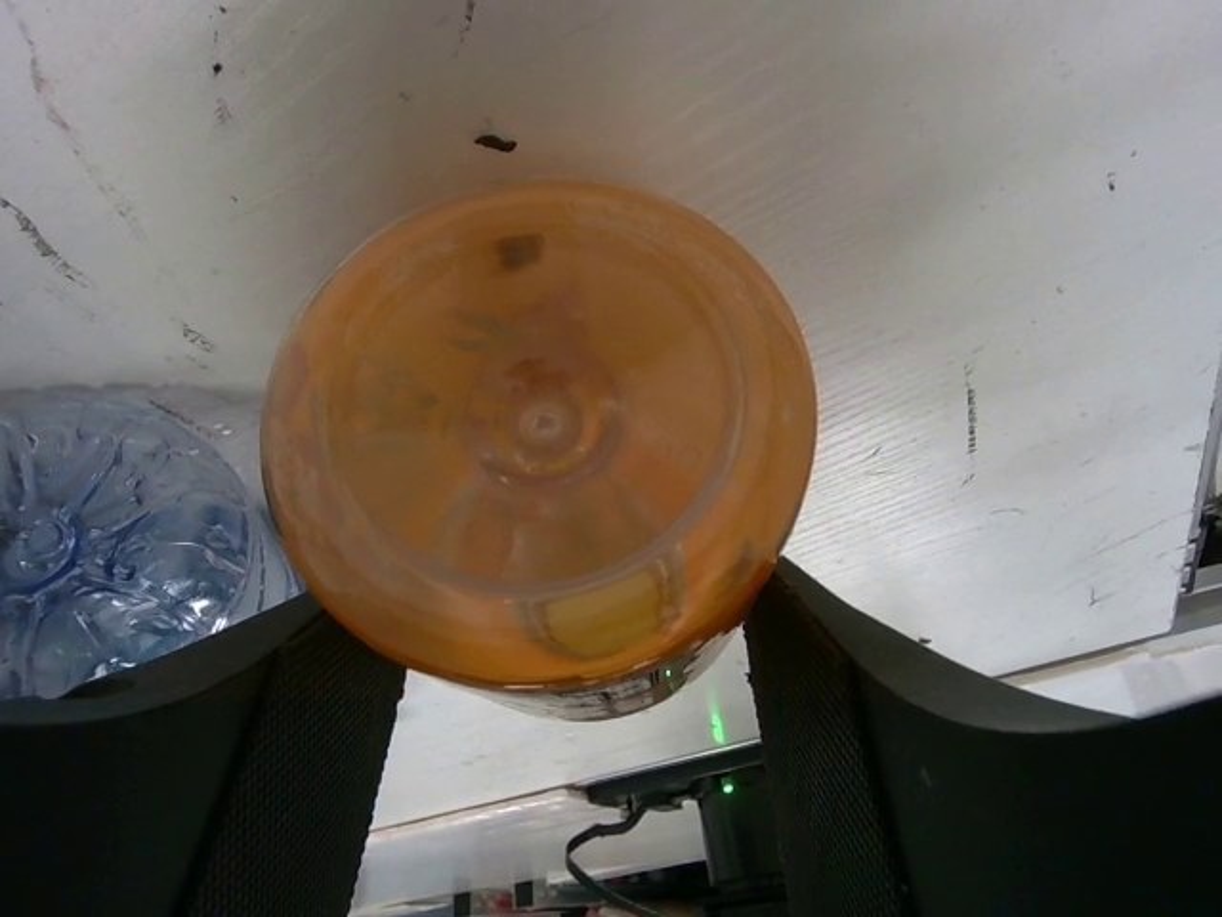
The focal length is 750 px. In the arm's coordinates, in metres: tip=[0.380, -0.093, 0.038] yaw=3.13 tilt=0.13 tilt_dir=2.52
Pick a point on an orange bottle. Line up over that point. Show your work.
Orange bottle: pixel (539, 421)
Spot straight below the gripper: (569, 438)
Gap right in the image ≈ -0.005 m
Gap up in the image ≈ 0.053 m
Image right, in the arm's axes = (cos(yaw), sin(yaw)) = (cos(3.13), sin(3.13)) = (-1.000, 0.012)
Image up, in the arm's axes = (-sin(yaw), cos(yaw)) = (-0.012, -1.000)
Move = gap right * image right + gap up * image up = -0.005 * (-1.000, 0.012) + 0.053 * (-0.012, -1.000) = (0.004, -0.053) m
New position = tip + move = (0.380, -0.093) + (0.004, -0.053) = (0.384, -0.146) m
Distance to move = sqrt(0.004^2 + (-0.053)^2) = 0.053 m
Already lined up (within 0.02 m)? 0.053 >= 0.02, so no
